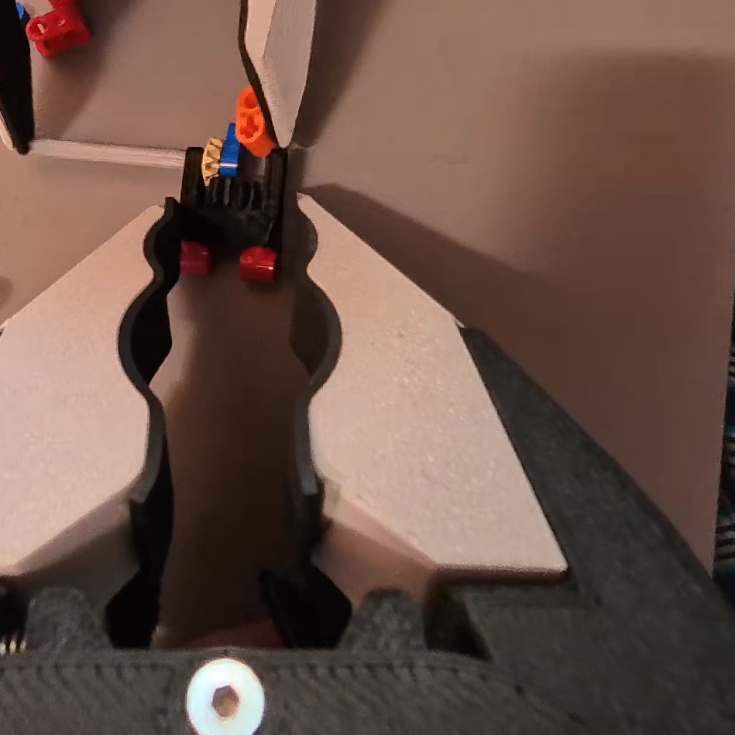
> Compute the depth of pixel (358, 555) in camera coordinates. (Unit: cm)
About 7.3 centimeters
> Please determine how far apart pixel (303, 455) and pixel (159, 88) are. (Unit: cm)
About 12.0 centimeters
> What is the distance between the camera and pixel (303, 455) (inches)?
About 3.0 inches
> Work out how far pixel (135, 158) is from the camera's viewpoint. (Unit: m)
About 0.144 meters
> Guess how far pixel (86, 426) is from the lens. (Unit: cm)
About 7.4 centimeters
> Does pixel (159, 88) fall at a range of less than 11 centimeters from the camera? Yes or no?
No
